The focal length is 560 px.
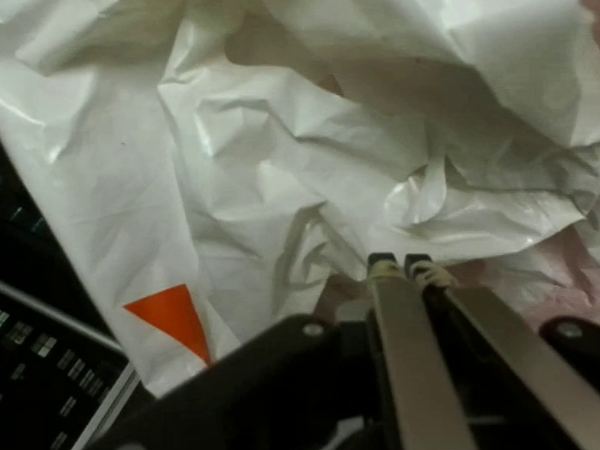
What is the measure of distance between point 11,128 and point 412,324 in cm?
14.7

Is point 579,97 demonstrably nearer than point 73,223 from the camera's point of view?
Yes

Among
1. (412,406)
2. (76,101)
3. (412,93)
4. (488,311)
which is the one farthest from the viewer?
(76,101)

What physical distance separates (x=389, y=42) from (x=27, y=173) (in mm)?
133

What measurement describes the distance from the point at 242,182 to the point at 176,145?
2.4 cm

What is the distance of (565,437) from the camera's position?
0.081 meters

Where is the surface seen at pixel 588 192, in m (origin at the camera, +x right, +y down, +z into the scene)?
(0.086, -0.010, 0.168)

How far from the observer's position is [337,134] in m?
0.165

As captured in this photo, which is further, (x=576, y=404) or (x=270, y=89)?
(x=270, y=89)

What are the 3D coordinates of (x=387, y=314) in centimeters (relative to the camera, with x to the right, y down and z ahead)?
(2.0, 2.0, 12.8)

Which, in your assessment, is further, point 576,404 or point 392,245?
point 392,245

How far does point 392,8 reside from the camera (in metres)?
0.108

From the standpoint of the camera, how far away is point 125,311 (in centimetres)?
20.5

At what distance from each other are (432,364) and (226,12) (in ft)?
0.382

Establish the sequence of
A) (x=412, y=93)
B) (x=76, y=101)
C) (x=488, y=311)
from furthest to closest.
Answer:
(x=76, y=101) > (x=412, y=93) > (x=488, y=311)

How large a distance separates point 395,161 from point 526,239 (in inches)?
1.93

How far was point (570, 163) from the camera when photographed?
0.160 m

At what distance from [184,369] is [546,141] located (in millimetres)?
154

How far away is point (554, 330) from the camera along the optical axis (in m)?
0.120

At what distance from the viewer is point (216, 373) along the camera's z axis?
0.339ft

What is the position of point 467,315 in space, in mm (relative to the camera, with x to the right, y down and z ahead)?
(36, 19, 121)

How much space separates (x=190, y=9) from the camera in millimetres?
161

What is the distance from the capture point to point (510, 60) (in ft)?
0.332
